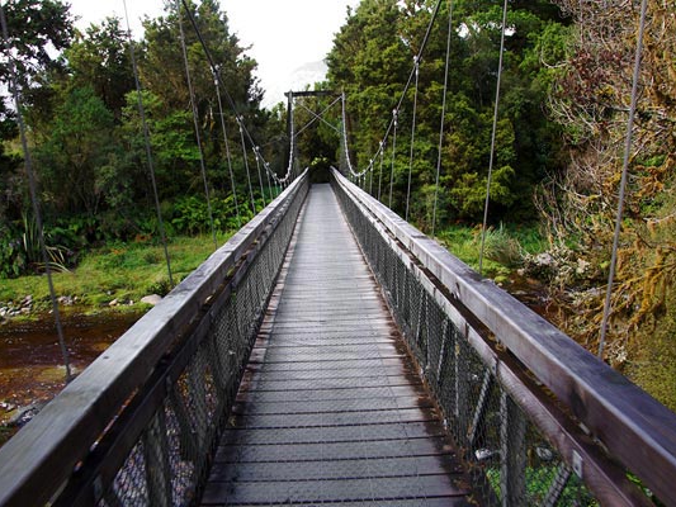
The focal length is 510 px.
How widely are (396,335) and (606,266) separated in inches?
172

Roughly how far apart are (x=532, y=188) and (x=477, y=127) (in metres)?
2.66

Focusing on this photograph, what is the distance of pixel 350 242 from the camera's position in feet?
22.2

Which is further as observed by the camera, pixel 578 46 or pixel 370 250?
pixel 578 46

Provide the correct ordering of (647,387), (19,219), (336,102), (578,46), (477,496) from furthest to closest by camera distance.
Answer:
(336,102) > (19,219) > (578,46) > (647,387) > (477,496)

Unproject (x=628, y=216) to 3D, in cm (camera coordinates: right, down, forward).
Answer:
(271, -35, 495)

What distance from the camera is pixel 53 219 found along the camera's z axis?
53.0 ft

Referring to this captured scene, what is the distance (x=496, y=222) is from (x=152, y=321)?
56.8 feet

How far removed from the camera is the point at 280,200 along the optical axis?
597 centimetres

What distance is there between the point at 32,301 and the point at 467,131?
13.5 m

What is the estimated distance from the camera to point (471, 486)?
1510mm

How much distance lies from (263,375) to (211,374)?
24.0 inches

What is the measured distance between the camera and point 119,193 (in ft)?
54.0

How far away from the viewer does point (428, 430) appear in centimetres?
186

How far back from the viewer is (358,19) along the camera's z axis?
80.7ft

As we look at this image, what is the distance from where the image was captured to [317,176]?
101 ft

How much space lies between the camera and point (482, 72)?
727 inches

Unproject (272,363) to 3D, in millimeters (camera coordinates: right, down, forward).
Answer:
(-333, 552, 2554)

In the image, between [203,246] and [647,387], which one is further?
[203,246]

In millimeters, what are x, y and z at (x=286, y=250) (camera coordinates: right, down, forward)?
(-633, -38, 6158)

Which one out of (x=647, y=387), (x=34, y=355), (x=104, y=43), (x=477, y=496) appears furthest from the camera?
(x=104, y=43)

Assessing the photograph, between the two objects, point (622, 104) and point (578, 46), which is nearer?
point (622, 104)

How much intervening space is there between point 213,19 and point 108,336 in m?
15.3
